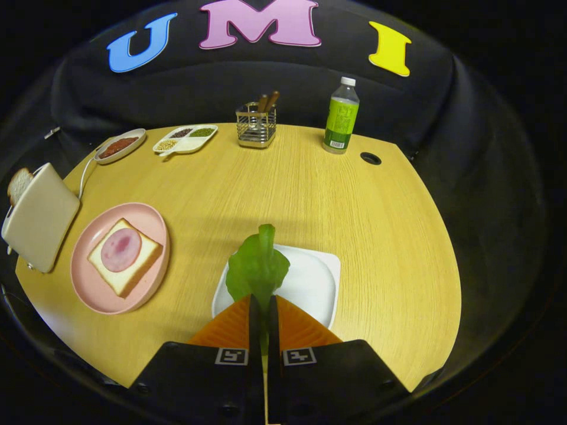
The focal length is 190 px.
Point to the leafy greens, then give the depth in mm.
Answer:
[257, 268], 153 mm

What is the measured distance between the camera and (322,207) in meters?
0.313

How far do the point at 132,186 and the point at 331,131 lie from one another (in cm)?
47.1

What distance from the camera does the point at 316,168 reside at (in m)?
0.391

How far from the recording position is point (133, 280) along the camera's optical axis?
17.8 cm

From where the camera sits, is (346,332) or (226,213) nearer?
(346,332)

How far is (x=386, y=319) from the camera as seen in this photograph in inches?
7.26

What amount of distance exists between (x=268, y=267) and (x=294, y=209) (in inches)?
6.56

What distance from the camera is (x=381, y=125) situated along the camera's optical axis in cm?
59.8

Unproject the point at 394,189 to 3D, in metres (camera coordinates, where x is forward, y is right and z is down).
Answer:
(0.362, 0.236, -0.059)

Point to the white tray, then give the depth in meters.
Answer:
(317, 283), 0.212 meters

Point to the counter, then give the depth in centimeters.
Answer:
[332,195], 33.5 centimeters

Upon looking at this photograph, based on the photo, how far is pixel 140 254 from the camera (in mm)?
204

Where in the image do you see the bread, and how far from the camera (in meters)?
(120,280), 0.169 meters

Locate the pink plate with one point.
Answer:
[87,290]

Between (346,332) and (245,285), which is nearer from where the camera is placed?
(245,285)

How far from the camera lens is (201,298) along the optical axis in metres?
0.197

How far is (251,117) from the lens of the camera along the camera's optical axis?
0.383 meters

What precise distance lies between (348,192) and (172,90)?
2.225ft

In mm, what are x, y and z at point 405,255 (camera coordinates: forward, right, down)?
(253, 193, 73)

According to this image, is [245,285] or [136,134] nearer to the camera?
[245,285]

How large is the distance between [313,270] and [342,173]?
24.9 centimetres
